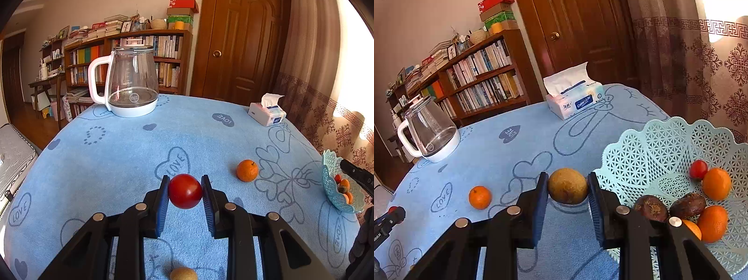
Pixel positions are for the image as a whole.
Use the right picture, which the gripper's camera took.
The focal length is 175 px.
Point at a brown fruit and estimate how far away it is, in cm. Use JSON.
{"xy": [568, 186], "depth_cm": 10.8}
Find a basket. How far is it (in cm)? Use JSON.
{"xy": [668, 147], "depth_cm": 21.8}
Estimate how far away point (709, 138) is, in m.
0.184
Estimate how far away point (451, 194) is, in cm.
29.1
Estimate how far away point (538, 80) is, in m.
1.392
